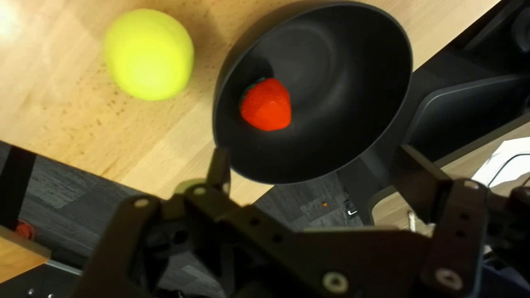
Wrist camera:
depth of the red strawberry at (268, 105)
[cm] The camera is 25.4 cm from the red strawberry at (268, 105).
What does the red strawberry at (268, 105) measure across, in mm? The red strawberry at (268, 105): about 44 mm.
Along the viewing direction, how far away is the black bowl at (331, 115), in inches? 12.7 in from the camera.
